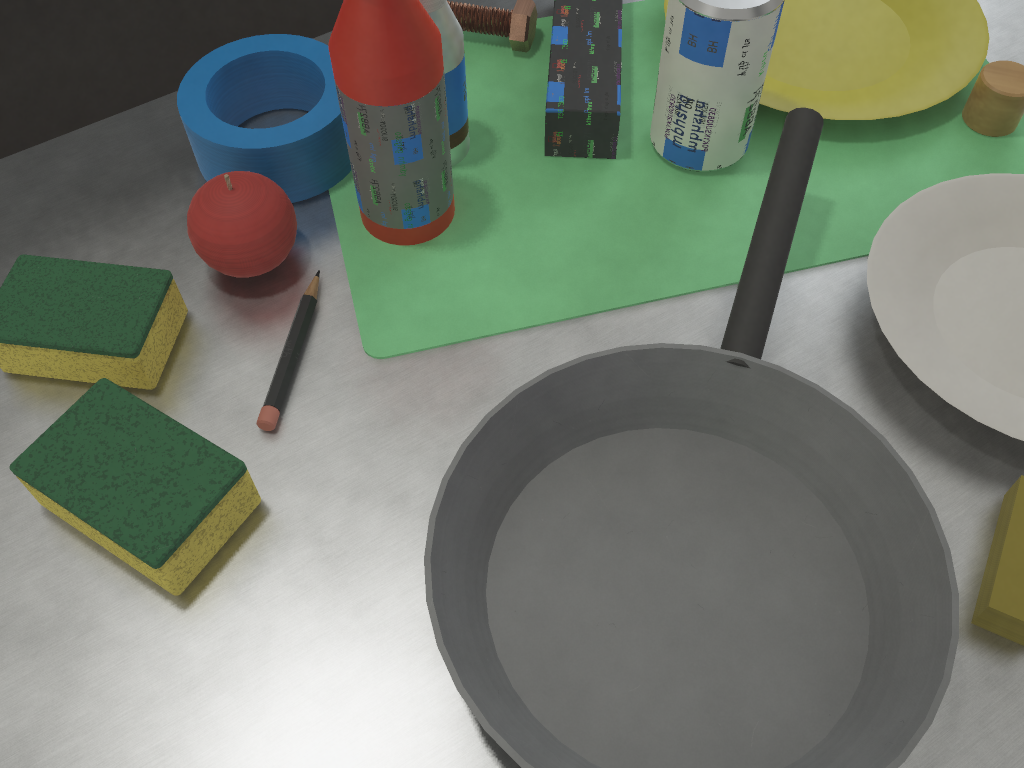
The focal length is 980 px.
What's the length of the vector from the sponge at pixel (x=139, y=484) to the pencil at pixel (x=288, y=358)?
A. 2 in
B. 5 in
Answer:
B
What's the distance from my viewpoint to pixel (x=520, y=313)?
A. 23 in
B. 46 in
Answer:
A
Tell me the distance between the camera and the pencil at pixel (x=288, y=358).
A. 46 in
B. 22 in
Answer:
B
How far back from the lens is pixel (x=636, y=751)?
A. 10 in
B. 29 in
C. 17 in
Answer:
C
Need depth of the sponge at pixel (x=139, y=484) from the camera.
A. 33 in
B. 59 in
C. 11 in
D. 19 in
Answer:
D
